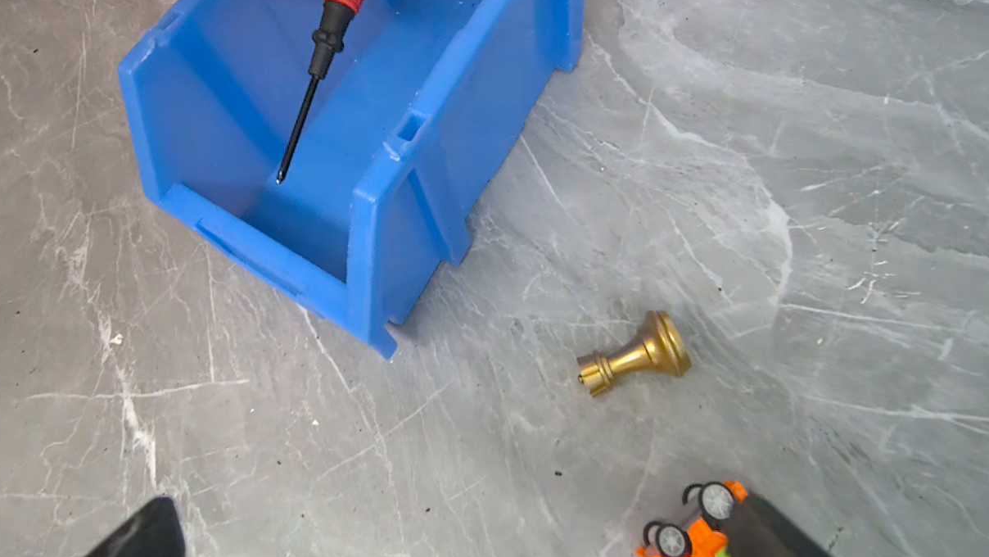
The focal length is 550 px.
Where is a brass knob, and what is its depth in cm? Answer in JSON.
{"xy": [655, 353], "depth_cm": 24.3}
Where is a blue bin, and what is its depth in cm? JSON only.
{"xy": [458, 38], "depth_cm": 22.5}
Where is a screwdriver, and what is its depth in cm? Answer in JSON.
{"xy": [344, 2], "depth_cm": 25.7}
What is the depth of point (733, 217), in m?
0.288
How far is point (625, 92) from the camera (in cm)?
33.5
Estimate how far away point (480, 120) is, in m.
0.278
